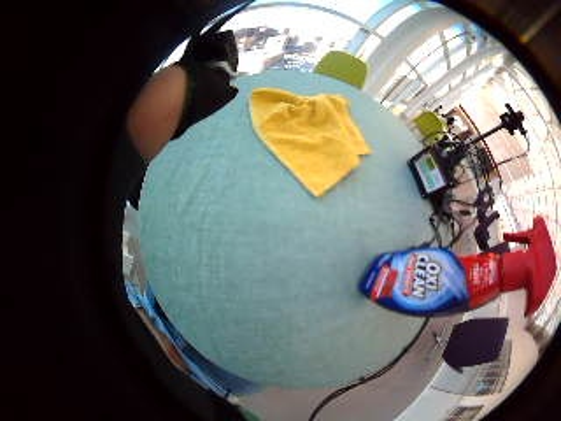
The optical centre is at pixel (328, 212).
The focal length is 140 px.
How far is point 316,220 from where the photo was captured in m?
0.207

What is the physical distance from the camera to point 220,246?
0.142 meters

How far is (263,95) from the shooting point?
0.732 feet

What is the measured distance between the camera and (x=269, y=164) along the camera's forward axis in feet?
0.670

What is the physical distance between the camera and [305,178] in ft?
0.713

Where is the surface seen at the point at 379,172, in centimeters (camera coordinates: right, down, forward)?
(11.2, -8.8, 29.9)

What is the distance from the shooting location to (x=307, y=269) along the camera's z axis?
179 mm

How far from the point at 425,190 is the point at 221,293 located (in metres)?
0.484

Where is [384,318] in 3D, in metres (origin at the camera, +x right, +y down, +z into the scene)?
(0.099, 0.188, 0.197)

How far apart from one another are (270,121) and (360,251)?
277mm

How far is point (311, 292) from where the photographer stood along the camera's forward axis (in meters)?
0.170

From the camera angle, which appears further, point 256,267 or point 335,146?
point 335,146

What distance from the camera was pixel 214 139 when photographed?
0.176 metres

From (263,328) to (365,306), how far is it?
0.153 metres

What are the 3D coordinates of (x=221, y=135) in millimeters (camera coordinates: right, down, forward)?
(-190, -136, 183)

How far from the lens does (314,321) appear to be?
156 mm

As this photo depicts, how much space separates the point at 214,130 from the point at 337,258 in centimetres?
31.3

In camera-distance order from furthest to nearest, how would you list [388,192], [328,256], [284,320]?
[388,192] → [328,256] → [284,320]

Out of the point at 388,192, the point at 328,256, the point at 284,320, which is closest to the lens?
the point at 284,320

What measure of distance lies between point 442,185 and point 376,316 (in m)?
0.344

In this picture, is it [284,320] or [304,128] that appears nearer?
[284,320]

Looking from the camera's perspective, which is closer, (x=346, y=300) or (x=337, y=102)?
(x=346, y=300)

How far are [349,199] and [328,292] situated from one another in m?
0.151
